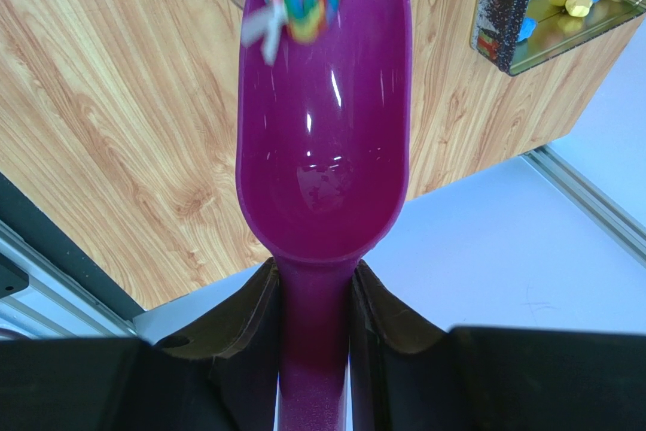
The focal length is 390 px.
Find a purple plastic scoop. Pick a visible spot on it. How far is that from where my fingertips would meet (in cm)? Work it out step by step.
Where the fingertips would meet: pixel (311, 258), depth ≈ 14.9 cm
Purple plastic scoop: pixel (324, 103), depth ≈ 11.4 cm
Forward = object depth - fingertip depth = 11.4 - 14.9 = -3.5 cm
Right of the fingertips ≈ 0.4 cm
Down from the fingertips ≈ -5.0 cm
Total distance = √(forward² + right² + down²) = √((-3.5)² + 0.4² + (-5.0)²) = 6.1 cm
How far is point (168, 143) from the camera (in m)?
0.32
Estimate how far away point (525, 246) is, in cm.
59.8
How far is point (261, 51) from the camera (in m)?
0.11
